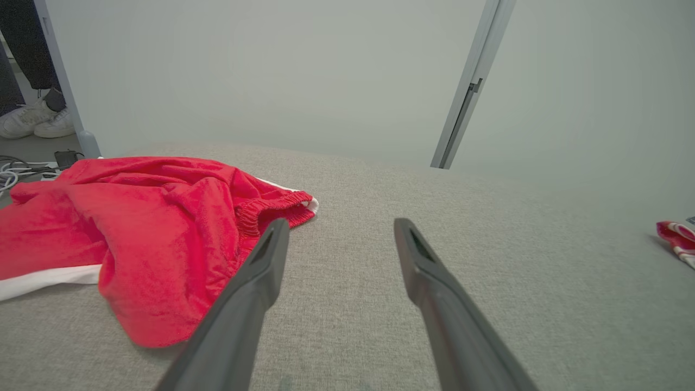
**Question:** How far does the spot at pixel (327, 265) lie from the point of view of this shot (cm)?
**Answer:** Around 21.6 cm.

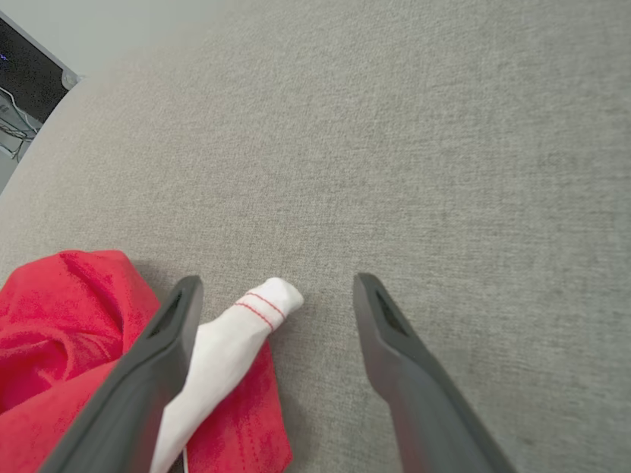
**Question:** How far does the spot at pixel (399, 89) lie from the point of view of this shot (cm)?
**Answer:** Around 18.0 cm.

